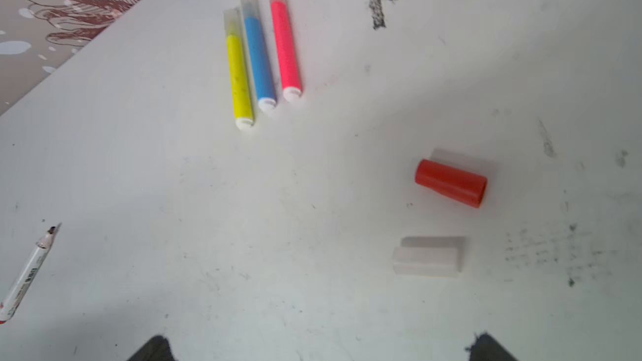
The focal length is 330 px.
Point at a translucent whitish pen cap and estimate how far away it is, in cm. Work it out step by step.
Position in the image: (430, 256)
Edge pixels: (392, 256), (463, 256)
Apparent size = 463 - 392 = 71 px
Real size ≈ 4.1 cm
Depth = focal length * real size / apparent size = 330 * 4.1 / 71 = 19.1 cm
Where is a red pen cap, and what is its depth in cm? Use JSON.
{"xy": [451, 183], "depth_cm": 19.2}
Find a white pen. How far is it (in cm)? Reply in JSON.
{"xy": [24, 276], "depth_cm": 40.7}
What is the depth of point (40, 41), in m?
0.56
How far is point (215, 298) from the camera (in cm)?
27.0
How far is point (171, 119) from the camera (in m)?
0.36
